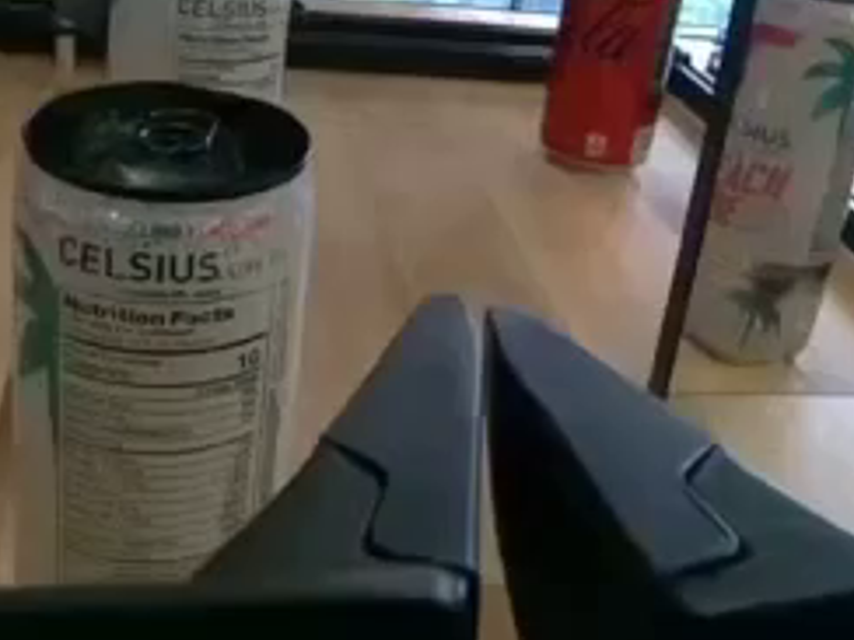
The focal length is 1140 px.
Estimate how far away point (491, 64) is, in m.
0.793
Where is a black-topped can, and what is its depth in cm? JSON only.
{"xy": [159, 333], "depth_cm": 19.5}
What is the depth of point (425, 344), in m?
0.093
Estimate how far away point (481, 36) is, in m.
0.829
